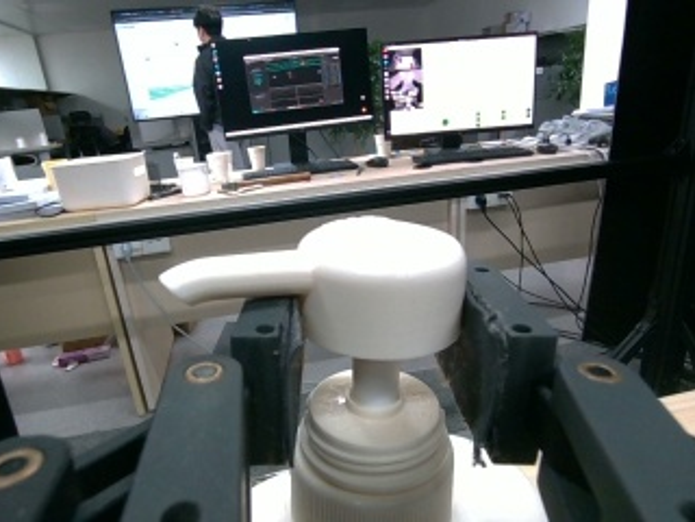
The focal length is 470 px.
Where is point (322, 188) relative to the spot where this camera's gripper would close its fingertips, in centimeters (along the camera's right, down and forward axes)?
(-8.7, -23.5, 136.4)

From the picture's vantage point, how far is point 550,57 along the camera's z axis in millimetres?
4449

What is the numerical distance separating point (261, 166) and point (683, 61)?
4.628 feet

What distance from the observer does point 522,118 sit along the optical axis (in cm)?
187.3

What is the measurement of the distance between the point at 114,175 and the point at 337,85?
34.99 inches

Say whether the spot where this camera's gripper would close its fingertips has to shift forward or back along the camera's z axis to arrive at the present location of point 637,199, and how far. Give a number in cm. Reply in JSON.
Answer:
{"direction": "forward", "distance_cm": 122.3}

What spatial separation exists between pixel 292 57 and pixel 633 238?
129.5cm

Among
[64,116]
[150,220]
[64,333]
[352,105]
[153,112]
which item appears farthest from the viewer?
[64,116]

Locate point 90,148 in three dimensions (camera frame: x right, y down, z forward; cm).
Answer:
(-274.6, -119.2, 489.3)

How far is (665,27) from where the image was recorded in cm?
117.7

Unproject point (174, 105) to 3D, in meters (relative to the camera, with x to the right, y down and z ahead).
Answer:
(-1.422, -1.277, 3.804)

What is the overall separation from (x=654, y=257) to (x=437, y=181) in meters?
0.745

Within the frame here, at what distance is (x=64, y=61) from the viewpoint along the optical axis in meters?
4.608

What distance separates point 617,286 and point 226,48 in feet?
5.041

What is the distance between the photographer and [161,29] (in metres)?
3.621

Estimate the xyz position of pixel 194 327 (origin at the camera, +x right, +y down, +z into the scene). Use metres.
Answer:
(-0.745, 0.322, 2.257)

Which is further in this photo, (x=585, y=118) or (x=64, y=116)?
(x=64, y=116)

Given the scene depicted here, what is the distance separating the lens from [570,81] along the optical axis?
442.7 cm

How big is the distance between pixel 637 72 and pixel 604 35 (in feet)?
4.614

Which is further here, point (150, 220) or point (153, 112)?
point (153, 112)

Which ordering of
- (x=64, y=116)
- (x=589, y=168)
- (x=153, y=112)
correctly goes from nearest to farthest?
(x=589, y=168), (x=153, y=112), (x=64, y=116)

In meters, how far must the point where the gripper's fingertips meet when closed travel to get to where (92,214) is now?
1.503

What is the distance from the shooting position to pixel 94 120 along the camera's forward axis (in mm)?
4834

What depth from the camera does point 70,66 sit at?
4.630 metres

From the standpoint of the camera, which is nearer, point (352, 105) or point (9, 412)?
point (9, 412)

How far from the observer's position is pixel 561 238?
5.836ft

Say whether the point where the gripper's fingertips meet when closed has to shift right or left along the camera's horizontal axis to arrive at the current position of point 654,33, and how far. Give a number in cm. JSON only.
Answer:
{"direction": "right", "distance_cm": 75.4}
